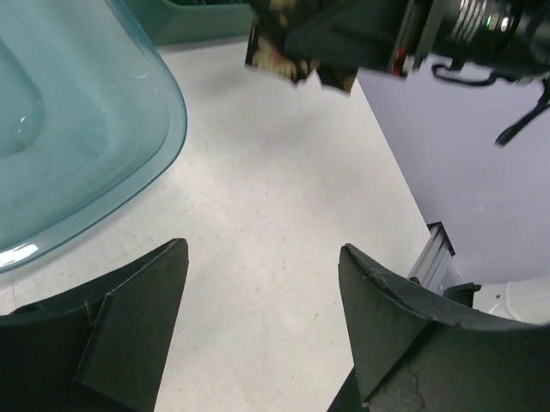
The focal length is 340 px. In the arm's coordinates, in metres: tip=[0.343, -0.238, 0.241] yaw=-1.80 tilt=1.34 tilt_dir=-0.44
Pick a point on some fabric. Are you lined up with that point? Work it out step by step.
Fabric: pixel (278, 16)
Where the gripper would land if it went straight down: (111, 294)
Offset right in the picture: about 0.019 m
Offset up in the picture: about 0.170 m
Picture right, in the arm's axes = (cos(yaw), sin(yaw)) = (cos(-1.80), sin(-1.80)) = (-0.227, -0.974)
Picture up, in the arm's axes = (-sin(yaw), cos(yaw)) = (0.974, -0.227)
Move = offset right * picture right + offset up * picture up = 0.019 * (-0.227, -0.974) + 0.170 * (0.974, -0.227) = (0.161, -0.057) m
New position = tip + move = (0.343, -0.238) + (0.161, -0.057) = (0.504, -0.295) m
Distance to move = sqrt(0.161^2 + (-0.057)^2) = 0.171 m
Lined up (within 0.02 m)? 0.171 >= 0.02, so no
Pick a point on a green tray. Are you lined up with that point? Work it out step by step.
Green tray: pixel (173, 21)
Where the gripper would land if it went straight down: (111, 294)
Offset right in the picture: about -0.005 m, after correcting for the viewing angle (in raw pixels, the point is right of the landing spot)
Offset up in the picture: about 0.283 m
Picture right, in the arm's axes = (cos(yaw), sin(yaw)) = (cos(-1.80), sin(-1.80)) = (-0.227, -0.974)
Picture up, in the arm's axes = (-sin(yaw), cos(yaw)) = (0.974, -0.227)
Move = offset right * picture right + offset up * picture up = -0.005 * (-0.227, -0.974) + 0.283 * (0.974, -0.227) = (0.277, -0.059) m
New position = tip + move = (0.343, -0.238) + (0.277, -0.059) = (0.620, -0.297) m
Distance to move = sqrt(0.277^2 + (-0.059)^2) = 0.283 m
Lined up (within 0.02 m)? 0.283 >= 0.02, so no
